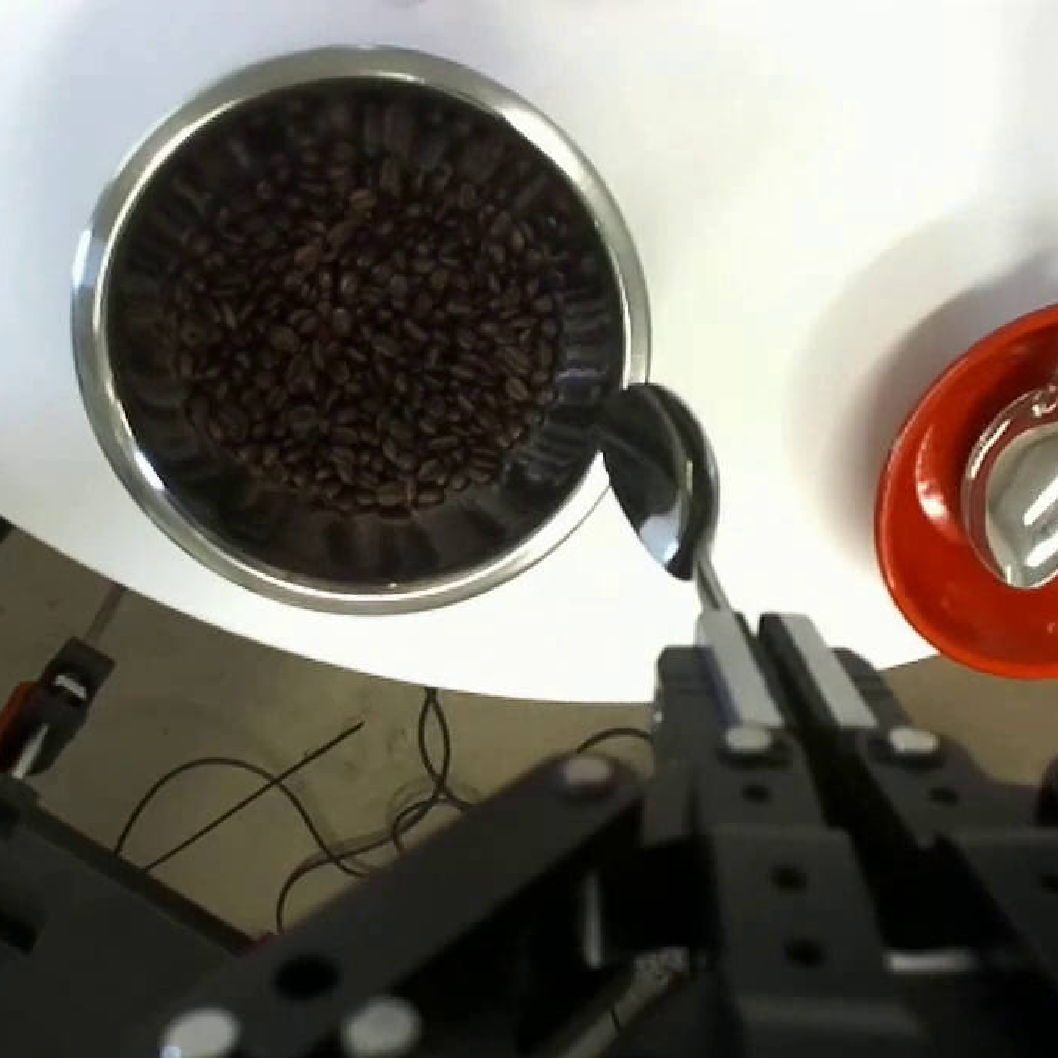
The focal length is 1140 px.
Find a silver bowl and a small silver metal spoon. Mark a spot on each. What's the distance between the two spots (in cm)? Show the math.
Silver bowl: at (360, 566), depth ≈ 45.0 cm
Small silver metal spoon: at (1038, 485), depth ≈ 49.7 cm
Gap in the image plane ≈ 28.9 cm
Depth gap = 49.7 - 45.0 = 4.7 cm
Distance = √(gap in the image plane² + depth gap²) = √(28.9² + 4.7²) = 29.3 cm
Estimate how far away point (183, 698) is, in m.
1.488
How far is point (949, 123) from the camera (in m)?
0.470
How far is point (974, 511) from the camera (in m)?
0.505
